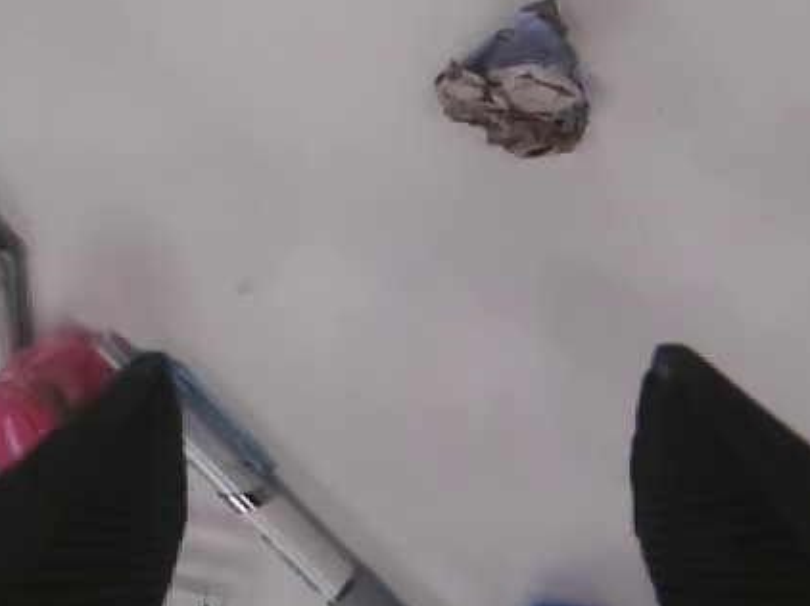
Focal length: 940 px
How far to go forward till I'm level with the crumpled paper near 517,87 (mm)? Something like 105 mm.
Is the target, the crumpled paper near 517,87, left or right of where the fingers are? Right, that's it.
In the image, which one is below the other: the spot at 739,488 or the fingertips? In the image, the spot at 739,488 is below the fingertips.
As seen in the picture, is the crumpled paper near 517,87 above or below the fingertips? In the picture, the crumpled paper near 517,87 is above the fingertips.
